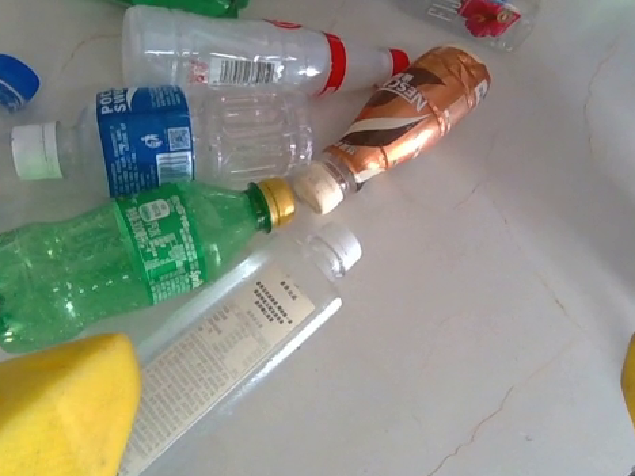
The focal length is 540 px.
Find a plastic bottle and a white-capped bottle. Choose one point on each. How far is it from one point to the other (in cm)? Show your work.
Plastic bottle: at (178, 48), depth ≈ 31.8 cm
White-capped bottle: at (143, 139), depth ≈ 28.3 cm
Difference in the image plane ≈ 5.6 cm
Depth difference = 31.8 - 28.3 = 3.5 cm
Straight-line distance = sqrt(difference in the image plane^2 + depth difference^2) = sqrt(5.6^2 + 3.5^2) = 6.6 cm
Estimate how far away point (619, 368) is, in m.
0.398
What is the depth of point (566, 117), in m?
0.494
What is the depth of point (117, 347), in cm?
8.8
